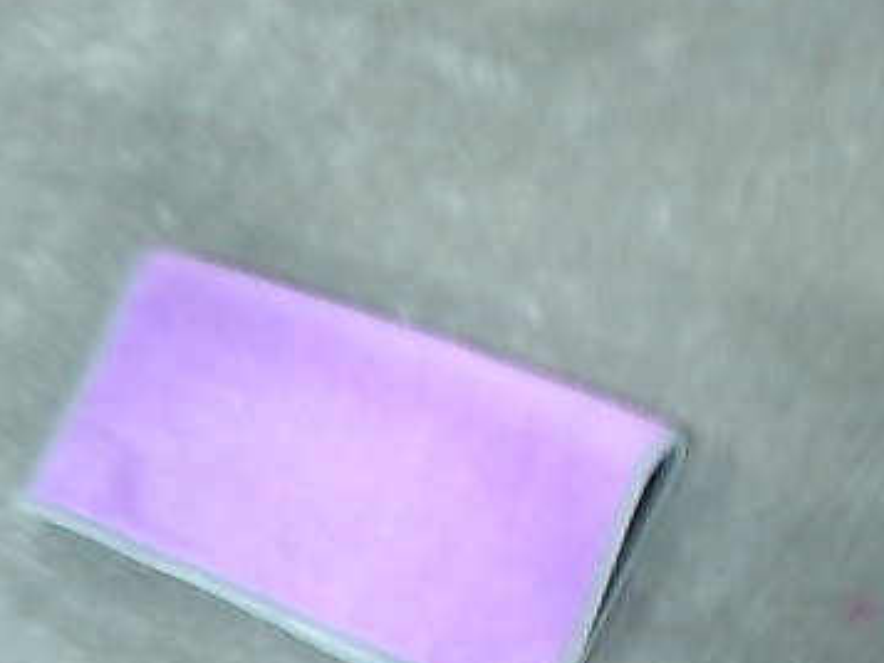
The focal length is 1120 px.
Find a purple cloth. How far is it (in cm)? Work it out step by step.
Pixel: (412, 500)
Edge pixels: (281, 623), (420, 333)
Size in pixels = sqrt((420 - 281)^2 + (623 - 333)^2) = 322 px
Physical size: about 11.7 cm
Depth = focal length * physical size / size in pixels = 1120 * 11.7 / 322 = 40.7 cm
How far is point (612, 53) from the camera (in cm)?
45.2
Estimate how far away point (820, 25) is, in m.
0.432
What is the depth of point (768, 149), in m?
0.419
